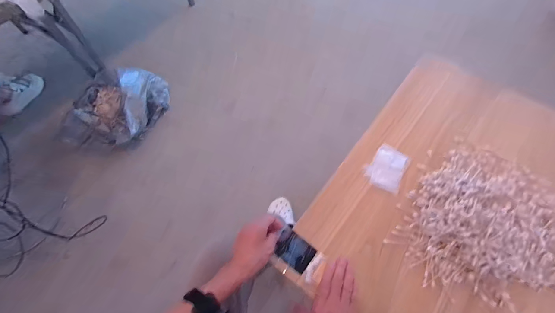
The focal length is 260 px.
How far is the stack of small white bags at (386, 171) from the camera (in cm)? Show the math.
Endpoints: (395, 149), (377, 186)
Actual span ≈ 10.0 cm
Apparent span = √((395 − 377)² + (186 − 149)²) = 41 px
Depth = focal length × actual span / apparent span = 260 × 10.0 / 41 = 63.4 cm
